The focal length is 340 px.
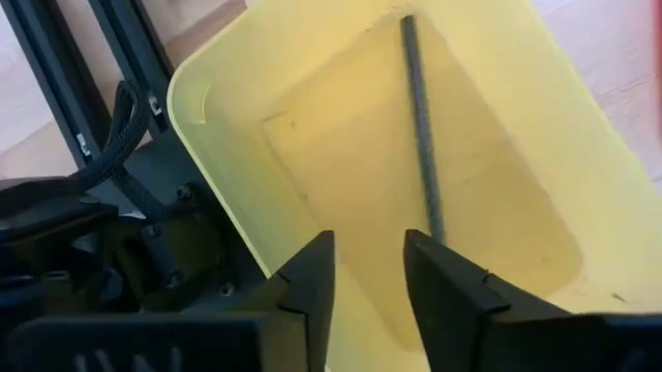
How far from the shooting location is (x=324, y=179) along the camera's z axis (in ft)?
0.616

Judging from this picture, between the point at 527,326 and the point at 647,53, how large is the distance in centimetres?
18.1

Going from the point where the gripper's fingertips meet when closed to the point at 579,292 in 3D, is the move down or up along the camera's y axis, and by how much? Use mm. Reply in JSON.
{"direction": "down", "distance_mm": 34}

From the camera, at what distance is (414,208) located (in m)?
0.180

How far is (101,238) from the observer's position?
0.354 ft

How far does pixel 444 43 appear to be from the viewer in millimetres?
171

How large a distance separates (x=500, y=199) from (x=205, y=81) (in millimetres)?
151

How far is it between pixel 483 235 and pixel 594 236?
53mm

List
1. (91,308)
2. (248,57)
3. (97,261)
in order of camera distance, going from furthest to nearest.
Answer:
(248,57), (97,261), (91,308)

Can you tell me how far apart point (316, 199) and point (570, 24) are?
0.154 m

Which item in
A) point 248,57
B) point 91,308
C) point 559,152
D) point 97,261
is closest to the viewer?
point 91,308

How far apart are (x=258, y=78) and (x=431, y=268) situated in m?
0.126

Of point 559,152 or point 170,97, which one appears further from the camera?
point 559,152

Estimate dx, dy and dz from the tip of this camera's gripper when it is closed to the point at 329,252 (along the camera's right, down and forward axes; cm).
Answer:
(-1.1, -0.2, -1.7)

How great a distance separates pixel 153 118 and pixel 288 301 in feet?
0.518

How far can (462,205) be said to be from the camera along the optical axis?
0.576ft

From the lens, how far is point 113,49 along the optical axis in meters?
0.184

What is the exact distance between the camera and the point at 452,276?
7.2cm

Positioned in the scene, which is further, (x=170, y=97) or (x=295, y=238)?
(x=295, y=238)

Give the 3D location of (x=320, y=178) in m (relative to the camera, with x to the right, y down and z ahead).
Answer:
(-0.008, -0.006, 0.188)

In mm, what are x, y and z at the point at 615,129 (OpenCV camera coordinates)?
(137, -29, 161)

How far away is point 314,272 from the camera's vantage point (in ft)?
0.258

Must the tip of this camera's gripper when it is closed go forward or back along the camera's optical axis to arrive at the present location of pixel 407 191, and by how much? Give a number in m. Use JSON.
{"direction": "forward", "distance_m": 0.070}

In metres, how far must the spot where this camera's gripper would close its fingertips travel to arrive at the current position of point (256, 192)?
0.069

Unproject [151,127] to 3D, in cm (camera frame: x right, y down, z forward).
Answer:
(-9.8, -3.3, 17.8)

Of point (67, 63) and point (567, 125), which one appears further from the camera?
point (67, 63)

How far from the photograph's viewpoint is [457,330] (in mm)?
69
